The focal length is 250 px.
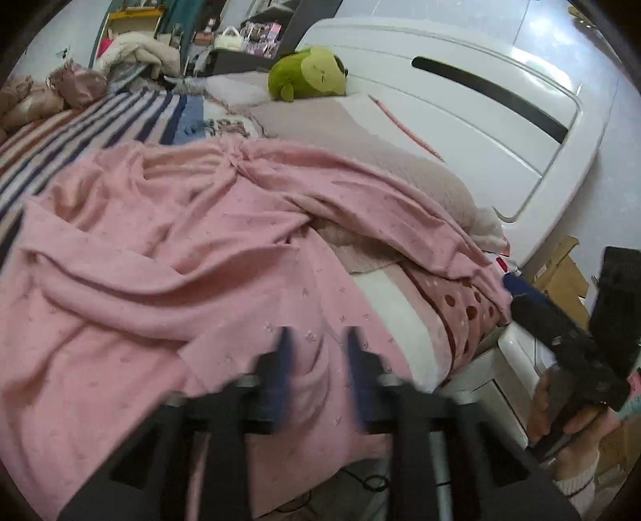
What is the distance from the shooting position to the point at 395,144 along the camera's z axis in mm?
563

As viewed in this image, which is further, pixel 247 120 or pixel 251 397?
pixel 247 120

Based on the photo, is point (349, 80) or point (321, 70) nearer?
point (321, 70)

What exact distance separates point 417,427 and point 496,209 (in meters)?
0.590

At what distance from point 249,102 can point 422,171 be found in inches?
25.12

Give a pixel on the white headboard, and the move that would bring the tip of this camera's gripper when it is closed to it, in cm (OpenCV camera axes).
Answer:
[480,112], offset (42.0, -44.7, 31.4)

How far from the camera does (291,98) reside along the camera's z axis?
0.581 metres

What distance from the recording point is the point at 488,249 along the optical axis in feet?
1.320

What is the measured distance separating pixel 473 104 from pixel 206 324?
0.748 metres

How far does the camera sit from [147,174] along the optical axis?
252 millimetres

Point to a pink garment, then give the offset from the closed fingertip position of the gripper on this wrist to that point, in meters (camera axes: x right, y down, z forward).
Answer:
[160, 256], offset (-0.144, -0.046, 0.054)

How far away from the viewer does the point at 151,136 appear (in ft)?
1.283

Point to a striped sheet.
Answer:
(80, 128)

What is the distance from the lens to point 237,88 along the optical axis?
2.370 ft

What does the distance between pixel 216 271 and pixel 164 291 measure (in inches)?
1.78

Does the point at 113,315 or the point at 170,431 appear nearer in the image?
the point at 170,431

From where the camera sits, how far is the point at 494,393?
0.289 metres

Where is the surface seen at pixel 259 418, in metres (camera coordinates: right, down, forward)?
(-0.023, 0.055, 0.076)

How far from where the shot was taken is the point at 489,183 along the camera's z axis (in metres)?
0.470

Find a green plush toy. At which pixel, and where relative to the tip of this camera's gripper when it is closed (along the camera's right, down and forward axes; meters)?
(308, 74), offset (-0.038, -0.621, 0.437)

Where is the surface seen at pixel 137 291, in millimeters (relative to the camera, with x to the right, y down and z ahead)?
(-133, 16, 141)
